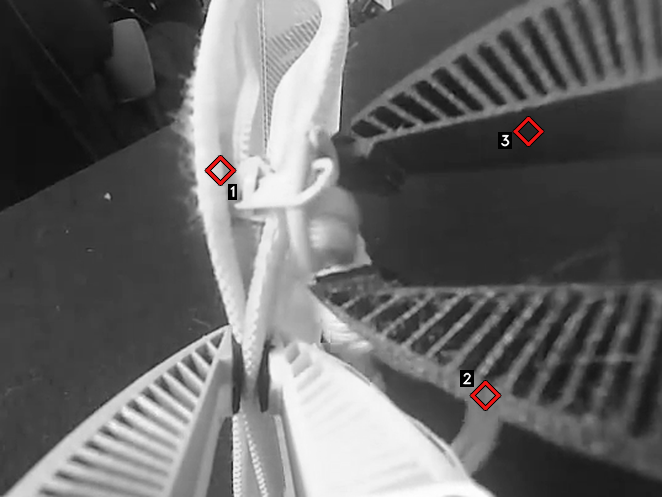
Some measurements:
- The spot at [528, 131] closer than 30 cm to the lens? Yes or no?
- Yes
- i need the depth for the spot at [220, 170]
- 13.6 cm
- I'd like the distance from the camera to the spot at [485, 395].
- 9.3 cm
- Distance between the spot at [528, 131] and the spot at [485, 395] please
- 5.4 cm
